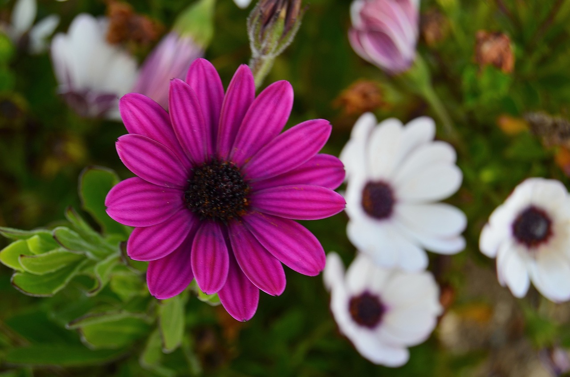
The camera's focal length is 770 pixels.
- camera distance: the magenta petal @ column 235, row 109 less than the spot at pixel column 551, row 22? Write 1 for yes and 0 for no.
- 1
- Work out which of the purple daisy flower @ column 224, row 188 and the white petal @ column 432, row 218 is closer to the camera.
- The purple daisy flower.
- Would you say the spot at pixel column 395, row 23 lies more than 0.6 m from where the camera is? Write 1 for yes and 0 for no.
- 0
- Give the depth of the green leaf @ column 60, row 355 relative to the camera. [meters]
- Roughly 0.200 m.
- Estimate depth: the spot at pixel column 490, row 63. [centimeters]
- Roughly 21.7 cm.
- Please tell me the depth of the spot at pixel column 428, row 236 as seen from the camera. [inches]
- Roughly 8.8 in.
